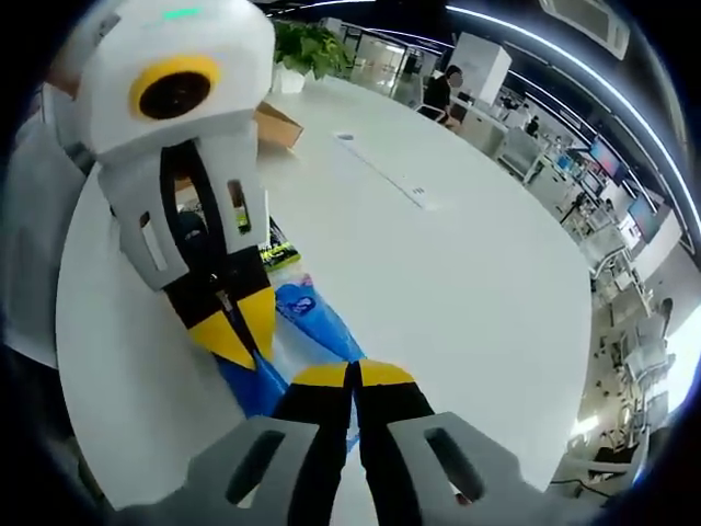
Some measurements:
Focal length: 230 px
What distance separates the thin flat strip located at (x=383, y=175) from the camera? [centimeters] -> Approximately 38.4 centimetres
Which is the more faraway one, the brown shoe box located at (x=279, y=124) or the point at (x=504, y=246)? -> The point at (x=504, y=246)
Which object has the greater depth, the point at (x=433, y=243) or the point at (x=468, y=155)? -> The point at (x=468, y=155)
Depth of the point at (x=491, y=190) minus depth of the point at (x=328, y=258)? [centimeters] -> Approximately 25.0 centimetres
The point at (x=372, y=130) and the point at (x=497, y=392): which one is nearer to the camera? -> The point at (x=497, y=392)
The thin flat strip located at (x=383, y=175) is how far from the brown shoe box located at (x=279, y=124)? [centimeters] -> Approximately 19.6 centimetres
